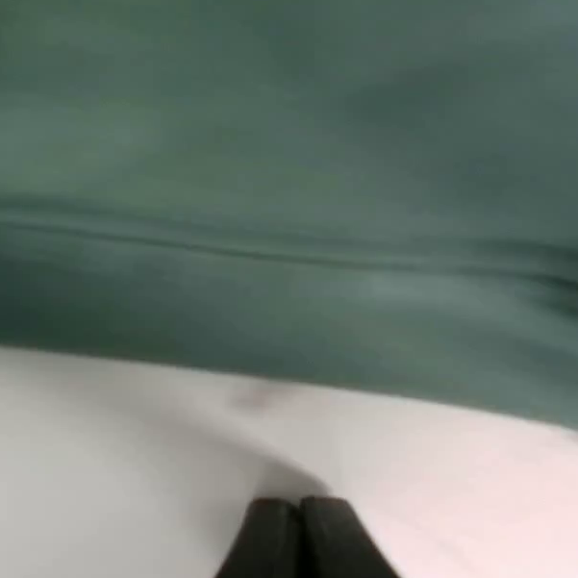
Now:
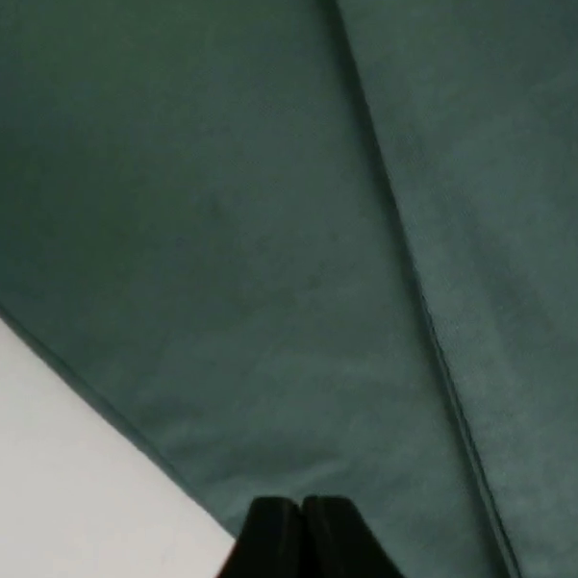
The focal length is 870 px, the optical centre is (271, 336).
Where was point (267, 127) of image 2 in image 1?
out of view
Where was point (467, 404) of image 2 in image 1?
out of view
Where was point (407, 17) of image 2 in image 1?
out of view
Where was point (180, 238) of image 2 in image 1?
out of view
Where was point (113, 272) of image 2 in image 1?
out of view
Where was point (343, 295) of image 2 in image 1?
out of view
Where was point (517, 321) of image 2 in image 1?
out of view
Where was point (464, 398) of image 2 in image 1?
out of view
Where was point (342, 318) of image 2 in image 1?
out of view
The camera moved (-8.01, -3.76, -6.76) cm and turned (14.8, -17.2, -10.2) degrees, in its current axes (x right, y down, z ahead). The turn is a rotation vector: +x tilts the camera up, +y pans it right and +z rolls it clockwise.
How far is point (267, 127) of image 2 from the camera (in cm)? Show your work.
Match in image 1: out of view, so can't triangulate
Estimated depth ≈ 19.9 cm
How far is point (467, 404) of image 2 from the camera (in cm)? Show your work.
Match in image 1: out of view, so can't triangulate
Estimated depth ≈ 18.7 cm
